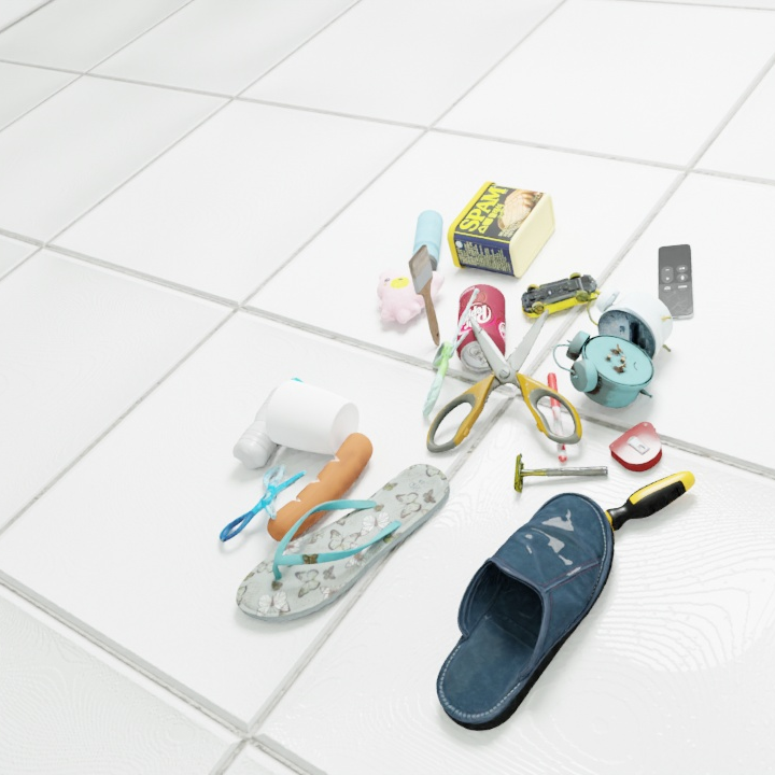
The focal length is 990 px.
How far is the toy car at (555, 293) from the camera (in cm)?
131.9
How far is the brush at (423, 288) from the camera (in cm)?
127.8
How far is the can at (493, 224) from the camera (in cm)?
141.6
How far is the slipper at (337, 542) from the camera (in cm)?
109.1
